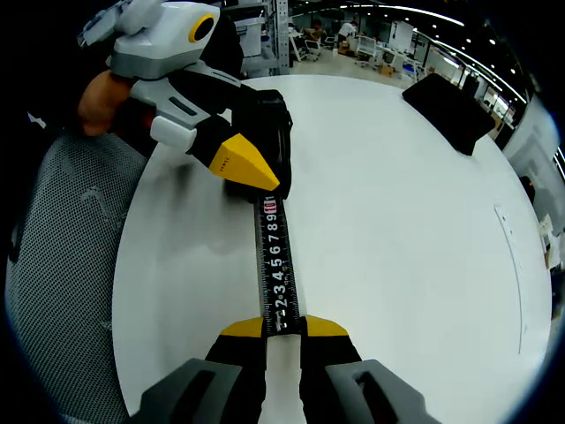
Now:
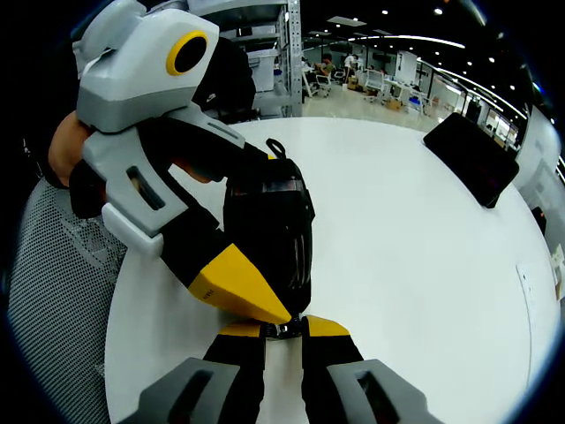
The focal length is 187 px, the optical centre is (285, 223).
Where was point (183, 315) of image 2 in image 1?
[191, 221]
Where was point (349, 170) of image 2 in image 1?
[329, 112]
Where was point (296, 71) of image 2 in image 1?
[283, 36]
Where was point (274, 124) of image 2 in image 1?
[262, 82]
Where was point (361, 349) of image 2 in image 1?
[342, 235]
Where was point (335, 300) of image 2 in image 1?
[317, 196]
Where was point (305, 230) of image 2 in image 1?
[287, 124]
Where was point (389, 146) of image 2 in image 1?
[368, 97]
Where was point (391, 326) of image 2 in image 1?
[367, 219]
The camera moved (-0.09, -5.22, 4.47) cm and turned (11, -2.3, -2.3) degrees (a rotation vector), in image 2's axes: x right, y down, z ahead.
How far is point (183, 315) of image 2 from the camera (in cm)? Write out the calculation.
Match in image 1: (191, 221)
Lens distortion: too large to triangulate
Depth ≈ 13.0 cm
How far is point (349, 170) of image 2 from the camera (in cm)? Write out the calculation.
Match in image 1: (329, 112)
Lens distortion: too large to triangulate
Depth ≈ 25.0 cm
